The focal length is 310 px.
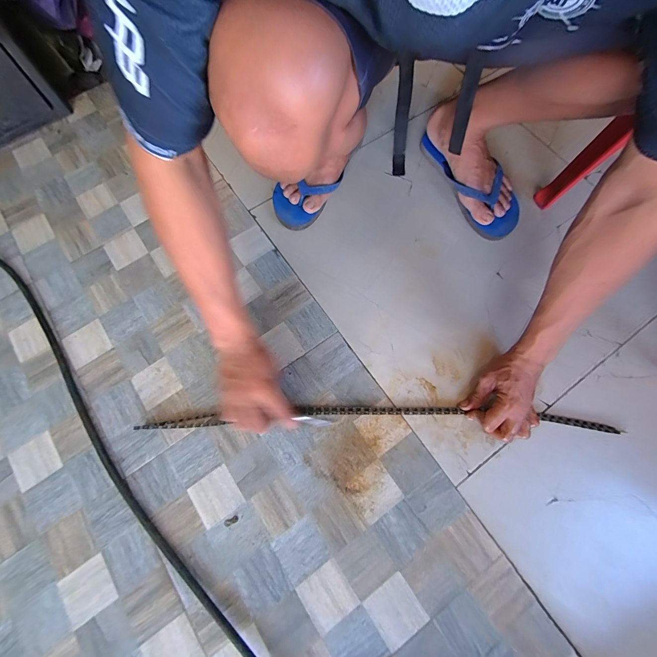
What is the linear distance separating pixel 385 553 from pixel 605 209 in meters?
0.50

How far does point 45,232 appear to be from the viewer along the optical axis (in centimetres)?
60.3

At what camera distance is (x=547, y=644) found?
40.4cm

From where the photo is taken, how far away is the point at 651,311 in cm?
54.1

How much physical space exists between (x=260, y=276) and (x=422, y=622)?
22.29 inches

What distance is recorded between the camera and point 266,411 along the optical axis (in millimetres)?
423

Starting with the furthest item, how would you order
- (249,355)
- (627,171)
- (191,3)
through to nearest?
(249,355)
(627,171)
(191,3)

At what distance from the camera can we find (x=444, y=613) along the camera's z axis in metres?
0.42

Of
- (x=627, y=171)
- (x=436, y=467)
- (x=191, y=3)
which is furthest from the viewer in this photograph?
(x=436, y=467)

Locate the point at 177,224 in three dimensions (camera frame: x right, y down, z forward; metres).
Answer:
(-0.169, -0.117, 0.349)

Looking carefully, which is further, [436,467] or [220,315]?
[436,467]

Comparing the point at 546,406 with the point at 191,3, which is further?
the point at 546,406

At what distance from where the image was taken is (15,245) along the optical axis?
0.60 m

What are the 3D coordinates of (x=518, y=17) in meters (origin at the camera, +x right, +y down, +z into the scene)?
(0.147, -0.241, 0.242)

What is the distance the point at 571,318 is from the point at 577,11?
1.006 feet

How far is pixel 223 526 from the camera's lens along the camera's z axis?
17.77 inches

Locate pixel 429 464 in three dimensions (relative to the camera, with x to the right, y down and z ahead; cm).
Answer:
(15.2, 20.5, 47.1)

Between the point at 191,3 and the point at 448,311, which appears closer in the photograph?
the point at 191,3

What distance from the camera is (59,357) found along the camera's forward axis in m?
0.52

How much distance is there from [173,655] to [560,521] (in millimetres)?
562

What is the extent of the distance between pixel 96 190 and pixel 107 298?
0.793 ft

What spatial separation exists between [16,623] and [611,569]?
81.2 centimetres

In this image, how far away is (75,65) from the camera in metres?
0.70
